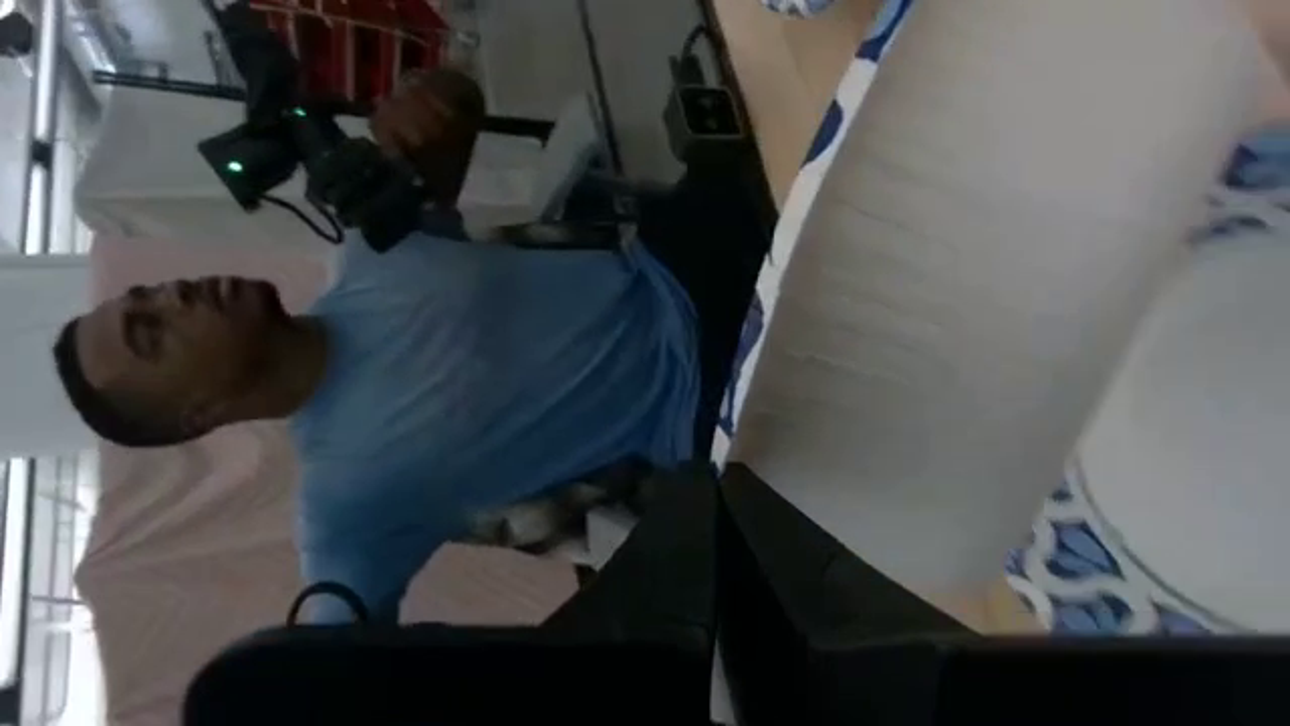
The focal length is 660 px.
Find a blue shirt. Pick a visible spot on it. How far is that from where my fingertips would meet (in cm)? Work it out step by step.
Where the fingertips would meet: at (712, 477), depth ≈ 10.9 cm
Blue shirt: at (512, 374), depth ≈ 92.7 cm
Ahead = object depth − fingertip depth = 92.7 − 10.9 = 81.8 cm
Right of the fingertips ≈ -20.3 cm
Down from the fingertips ≈ -0.8 cm
Total distance = √(ahead² + right² + down²) = √(81.8² + (-20.3)² + (-0.8)²) = 84.3 cm
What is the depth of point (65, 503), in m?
2.529
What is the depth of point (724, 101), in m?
0.450
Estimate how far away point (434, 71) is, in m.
0.775
